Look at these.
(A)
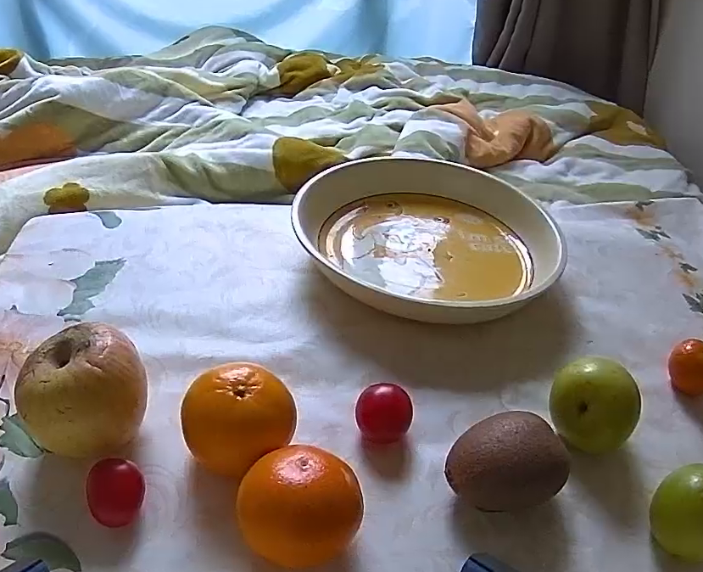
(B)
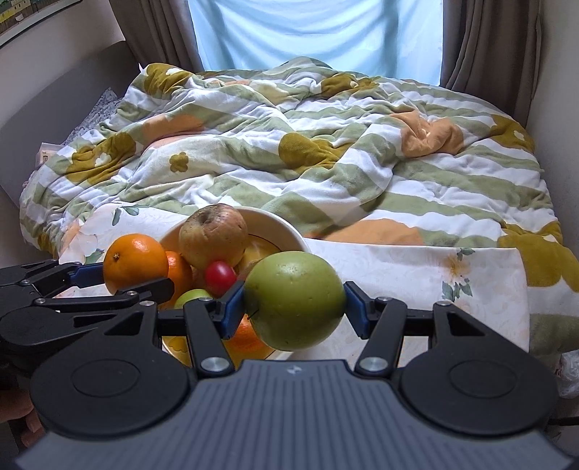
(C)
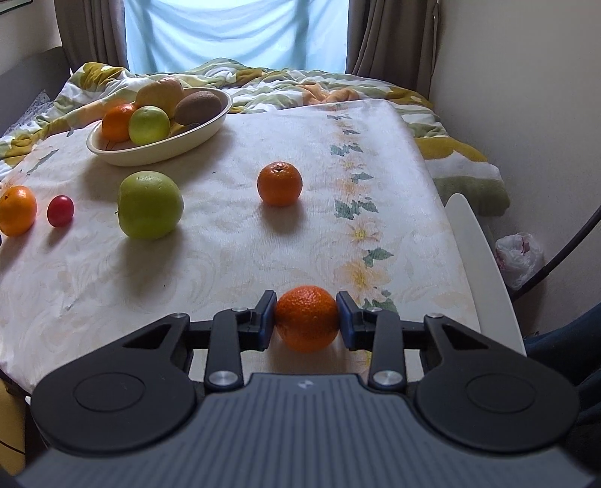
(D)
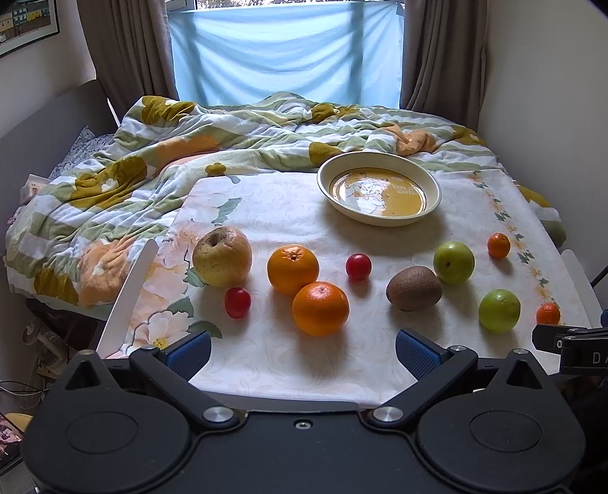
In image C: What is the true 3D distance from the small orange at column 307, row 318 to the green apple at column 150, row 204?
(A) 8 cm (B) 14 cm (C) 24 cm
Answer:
(B)
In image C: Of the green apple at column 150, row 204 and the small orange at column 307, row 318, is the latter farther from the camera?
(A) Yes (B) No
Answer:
(B)
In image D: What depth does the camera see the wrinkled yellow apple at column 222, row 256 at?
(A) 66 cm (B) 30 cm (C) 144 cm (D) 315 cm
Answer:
(B)
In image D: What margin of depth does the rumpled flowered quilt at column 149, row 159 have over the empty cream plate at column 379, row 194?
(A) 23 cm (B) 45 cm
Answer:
(B)
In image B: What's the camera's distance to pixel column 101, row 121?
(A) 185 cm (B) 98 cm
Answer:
(B)
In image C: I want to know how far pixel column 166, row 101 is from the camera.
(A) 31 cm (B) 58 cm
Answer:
(A)
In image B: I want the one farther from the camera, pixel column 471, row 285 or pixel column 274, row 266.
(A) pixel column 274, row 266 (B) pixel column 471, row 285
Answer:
(B)
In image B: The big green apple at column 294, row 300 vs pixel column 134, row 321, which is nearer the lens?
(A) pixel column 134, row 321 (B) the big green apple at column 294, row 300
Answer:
(A)
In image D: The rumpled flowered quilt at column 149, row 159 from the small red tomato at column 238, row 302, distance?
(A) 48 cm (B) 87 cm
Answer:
(B)
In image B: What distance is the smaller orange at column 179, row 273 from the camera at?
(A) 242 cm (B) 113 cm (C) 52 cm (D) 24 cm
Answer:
(D)
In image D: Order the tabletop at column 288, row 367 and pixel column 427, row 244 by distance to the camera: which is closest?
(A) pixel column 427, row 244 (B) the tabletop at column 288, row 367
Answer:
(B)
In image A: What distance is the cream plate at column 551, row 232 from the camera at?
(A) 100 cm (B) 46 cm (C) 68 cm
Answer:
(B)
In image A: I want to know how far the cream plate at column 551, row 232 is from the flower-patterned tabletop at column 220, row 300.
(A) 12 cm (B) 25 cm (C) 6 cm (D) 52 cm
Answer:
(B)
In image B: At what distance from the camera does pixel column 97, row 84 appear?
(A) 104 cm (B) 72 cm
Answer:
(A)
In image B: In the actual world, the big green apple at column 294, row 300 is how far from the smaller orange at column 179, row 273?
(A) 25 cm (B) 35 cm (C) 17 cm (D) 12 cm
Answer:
(C)
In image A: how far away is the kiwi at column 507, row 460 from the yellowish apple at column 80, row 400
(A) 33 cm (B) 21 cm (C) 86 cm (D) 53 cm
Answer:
(B)
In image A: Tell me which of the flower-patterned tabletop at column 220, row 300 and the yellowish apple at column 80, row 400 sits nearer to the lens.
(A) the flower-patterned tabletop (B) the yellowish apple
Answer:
(B)
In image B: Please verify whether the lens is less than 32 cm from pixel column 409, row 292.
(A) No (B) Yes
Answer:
(B)
